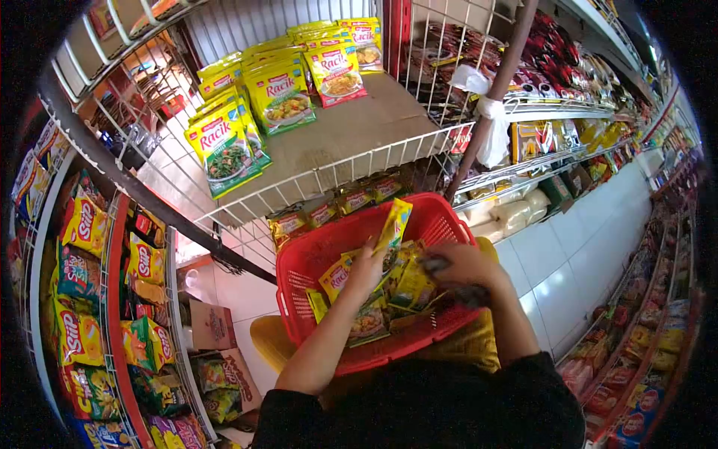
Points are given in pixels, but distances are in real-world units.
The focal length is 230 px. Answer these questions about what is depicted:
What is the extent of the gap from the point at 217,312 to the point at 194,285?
21.9 centimetres

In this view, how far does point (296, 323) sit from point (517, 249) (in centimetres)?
115.1

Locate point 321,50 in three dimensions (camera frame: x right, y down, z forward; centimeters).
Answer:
(-8.3, -38.4, 36.6)

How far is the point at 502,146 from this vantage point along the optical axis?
0.313m

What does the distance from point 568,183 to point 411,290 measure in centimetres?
107.2

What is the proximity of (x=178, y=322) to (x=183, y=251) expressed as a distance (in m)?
0.862

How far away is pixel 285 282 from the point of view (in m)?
0.444

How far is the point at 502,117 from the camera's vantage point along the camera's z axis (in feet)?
0.903

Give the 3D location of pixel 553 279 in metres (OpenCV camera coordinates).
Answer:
(1.109, 0.267, 0.957)

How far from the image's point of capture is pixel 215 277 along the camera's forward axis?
112.5cm

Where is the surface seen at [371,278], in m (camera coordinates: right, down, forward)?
(0.017, 0.072, 0.364)

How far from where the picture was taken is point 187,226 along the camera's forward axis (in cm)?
25.8

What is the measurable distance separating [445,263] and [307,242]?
285 mm

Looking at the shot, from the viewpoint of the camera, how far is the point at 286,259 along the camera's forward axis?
0.458m

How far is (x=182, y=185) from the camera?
60.63 inches

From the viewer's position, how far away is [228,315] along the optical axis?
3.208 feet

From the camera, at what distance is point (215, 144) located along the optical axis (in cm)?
30.2
